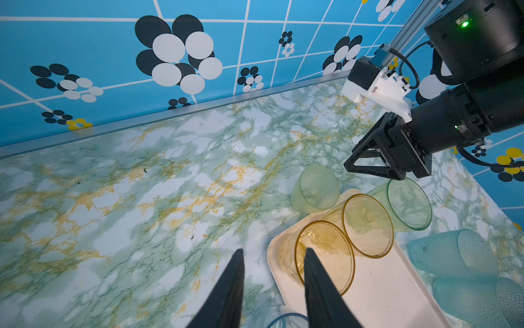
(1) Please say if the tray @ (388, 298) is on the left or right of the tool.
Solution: Right.
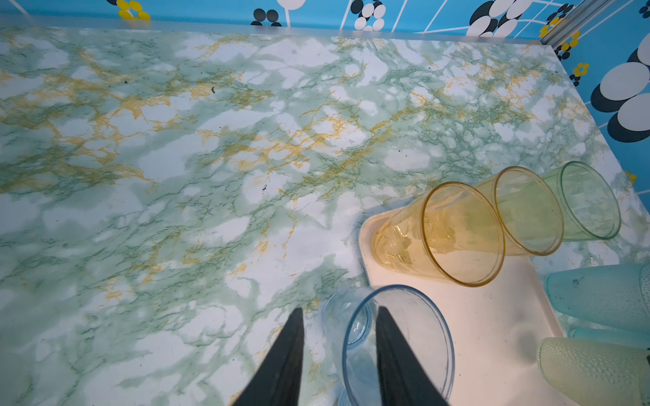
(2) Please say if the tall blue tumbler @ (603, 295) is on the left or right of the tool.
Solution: Right.
